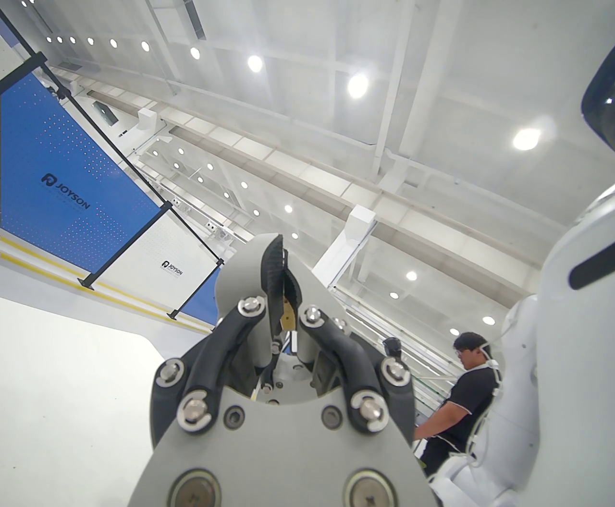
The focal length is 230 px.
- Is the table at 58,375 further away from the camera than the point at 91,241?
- no
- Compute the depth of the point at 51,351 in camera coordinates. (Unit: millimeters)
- 365 mm
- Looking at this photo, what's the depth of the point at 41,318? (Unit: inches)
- 16.1 in
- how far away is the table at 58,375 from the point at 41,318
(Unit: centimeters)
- 15.4 cm
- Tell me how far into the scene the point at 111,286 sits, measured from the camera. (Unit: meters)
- 2.445 m
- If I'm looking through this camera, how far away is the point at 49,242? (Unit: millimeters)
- 1752 mm
